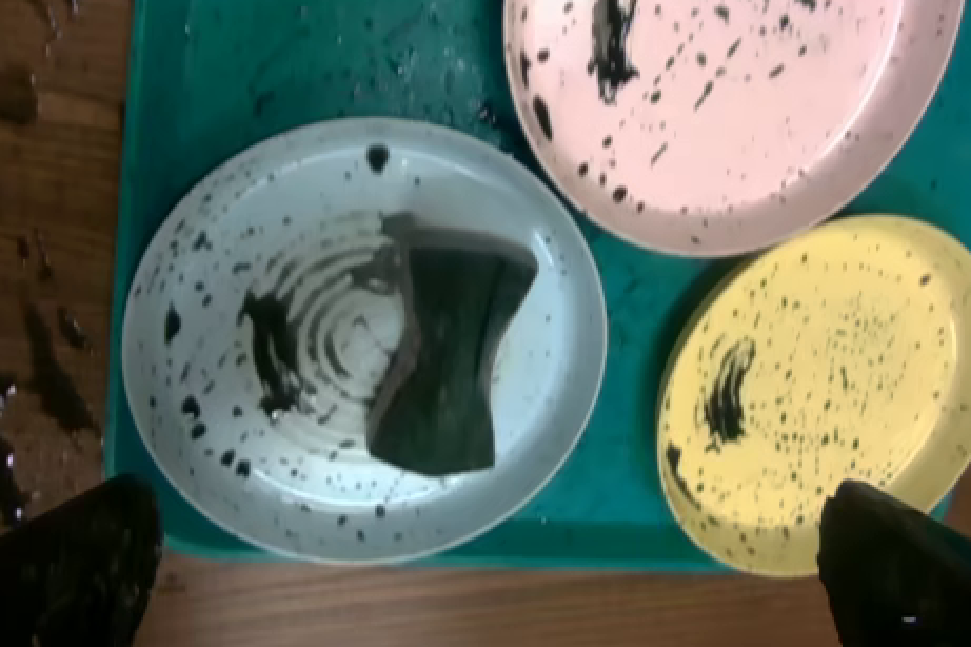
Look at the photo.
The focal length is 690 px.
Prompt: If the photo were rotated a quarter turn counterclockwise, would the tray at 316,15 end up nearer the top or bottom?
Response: Bottom

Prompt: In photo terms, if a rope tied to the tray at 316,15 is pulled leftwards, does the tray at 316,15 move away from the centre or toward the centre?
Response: Away from the centre

